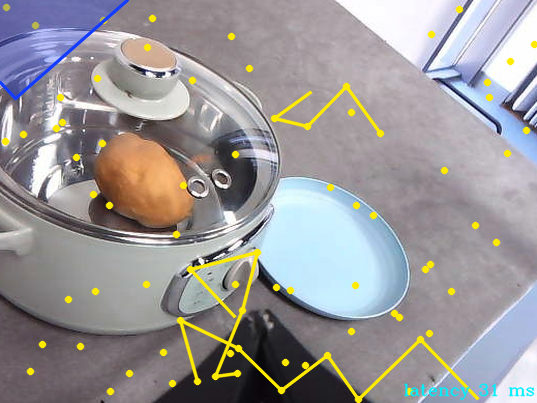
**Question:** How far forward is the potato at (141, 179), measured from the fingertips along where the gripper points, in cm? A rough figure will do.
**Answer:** Around 25 cm

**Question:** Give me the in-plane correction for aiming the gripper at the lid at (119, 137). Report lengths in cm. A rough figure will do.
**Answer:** 12 cm left, 0 cm up

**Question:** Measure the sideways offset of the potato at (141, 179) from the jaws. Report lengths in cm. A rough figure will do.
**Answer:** 10 cm left

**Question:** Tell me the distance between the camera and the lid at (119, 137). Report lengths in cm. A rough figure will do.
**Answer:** Around 41 cm

